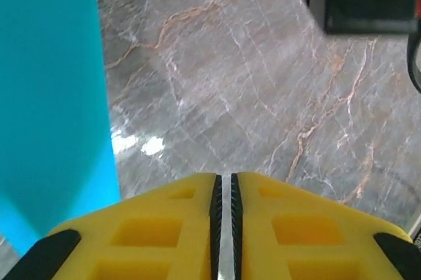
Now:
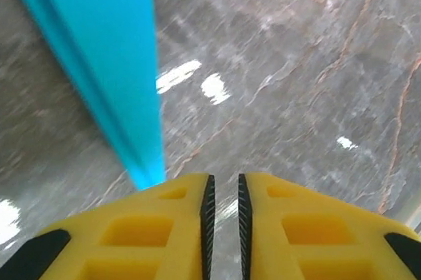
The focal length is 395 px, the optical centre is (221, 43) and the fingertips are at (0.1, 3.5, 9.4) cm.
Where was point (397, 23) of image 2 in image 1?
[319, 180]
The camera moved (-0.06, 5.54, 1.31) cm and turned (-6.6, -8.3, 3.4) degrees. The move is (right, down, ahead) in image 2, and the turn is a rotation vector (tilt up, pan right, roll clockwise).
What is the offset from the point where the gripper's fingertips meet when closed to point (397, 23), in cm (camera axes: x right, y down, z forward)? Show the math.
Same point in image 1: (319, 180)
Lens distortion: small
Without the rotation = (319, 180) rotated by (6.6, 8.3, -3.4) degrees = (385, 128)
Parallax in y = 128 - 23 = 105 px
Pixels from centre = 128 - 43 = 85 px
Depth = (focal length × move down - pixels from centre × move ahead) / parallax = (395 × 5.54 - 85 × 1.31) / 105 = (2188.3 - 111.35) / 105 = 2076.95 / 105 = 19.8 cm
Right of the camera = (x - centre x) × depth / focal length = (397 - 221) × 19.8 / 395 = 8.8 cm
Down from the camera = (y - centre y) × depth / focal length = (23 - 43) × 19.8 / 395 = -1.0 cm
Offset = (right, down, depth) - fingertips = (8.8, -1.0, 19.8) - (0.1, 3.5, 9.4) = (8.7, -4.5, 10.4) cm
Between the fingers? no
